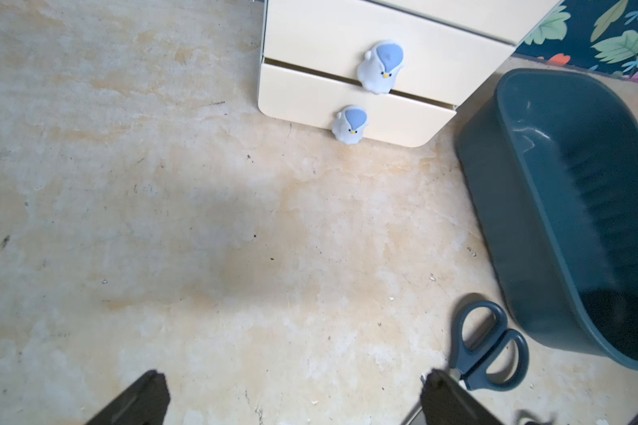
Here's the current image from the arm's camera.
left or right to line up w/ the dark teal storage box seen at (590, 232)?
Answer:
For alignment with the dark teal storage box seen at (590, 232), the direction of travel is right.
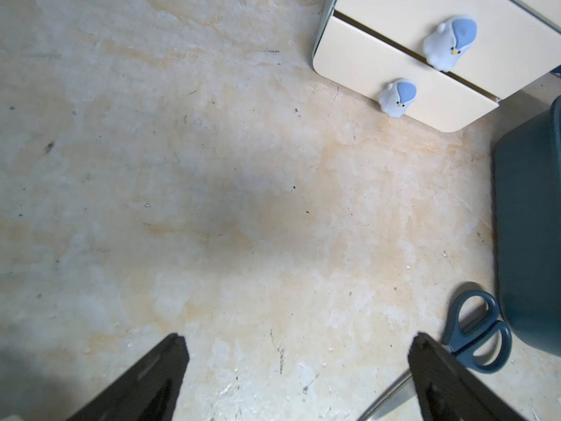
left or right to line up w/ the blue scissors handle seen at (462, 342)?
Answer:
For alignment with the blue scissors handle seen at (462, 342), the direction of travel is right.
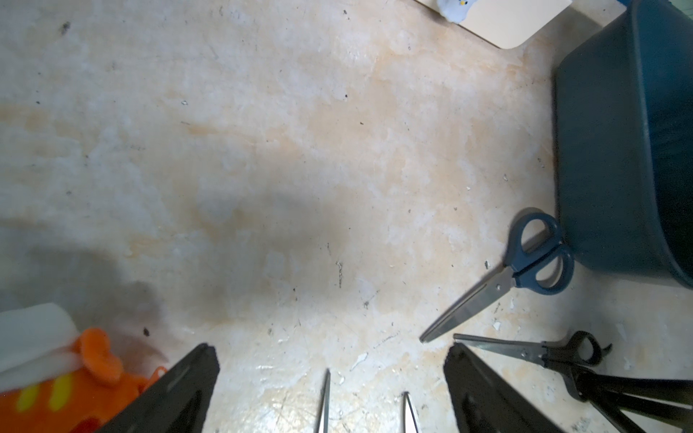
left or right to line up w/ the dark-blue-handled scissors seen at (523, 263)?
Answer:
For alignment with the dark-blue-handled scissors seen at (523, 263), the direction of travel is right.
